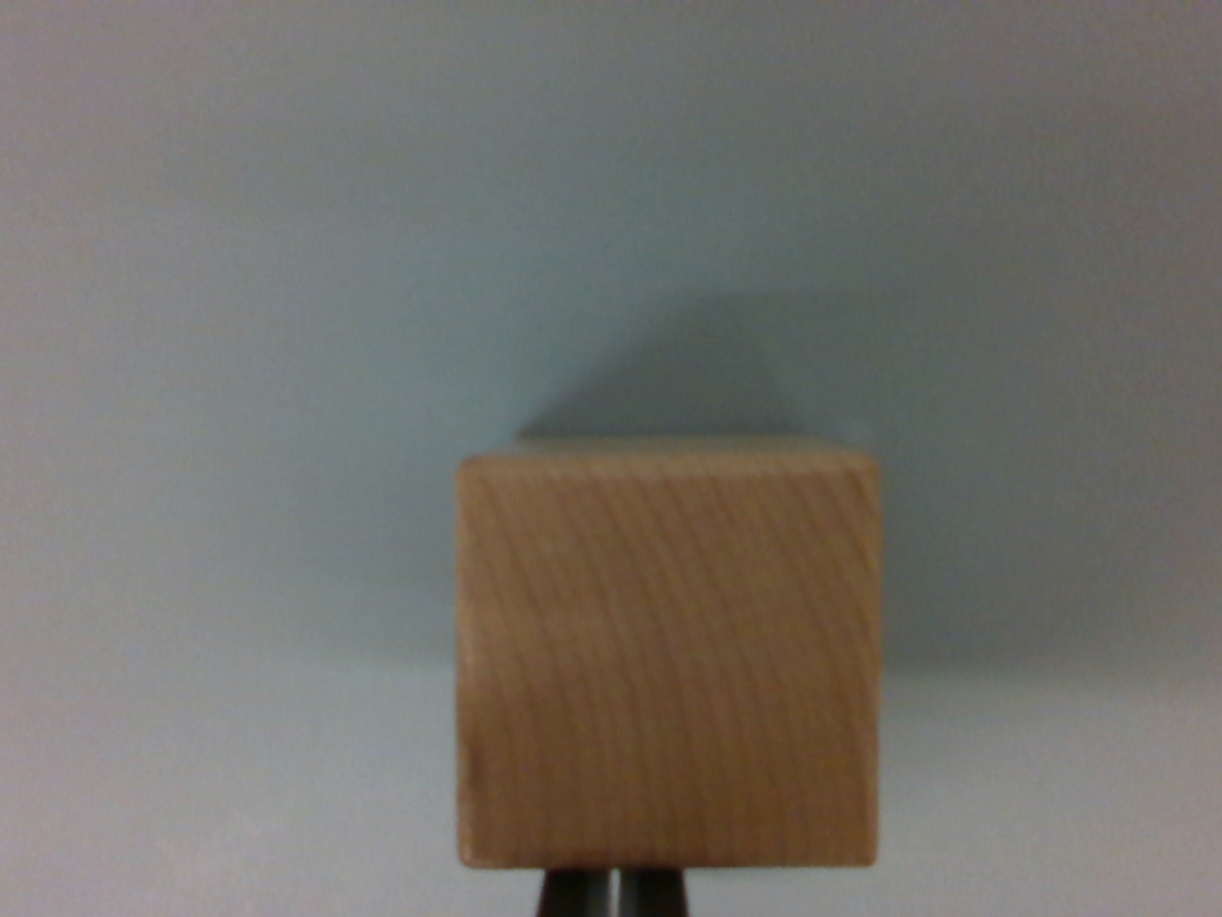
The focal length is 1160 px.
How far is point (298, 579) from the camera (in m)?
0.164
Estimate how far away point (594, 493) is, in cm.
11.3
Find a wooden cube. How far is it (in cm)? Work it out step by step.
Pixel: (669, 597)
Endpoints: (459, 653), (879, 653)
Size in the image = 879 - 459 = 420 px
Real size ~ 4.1 cm
Depth = focal length * real size / size in the image = 1160 * 4.1 / 420 = 11.3 cm
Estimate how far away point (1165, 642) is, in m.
0.163
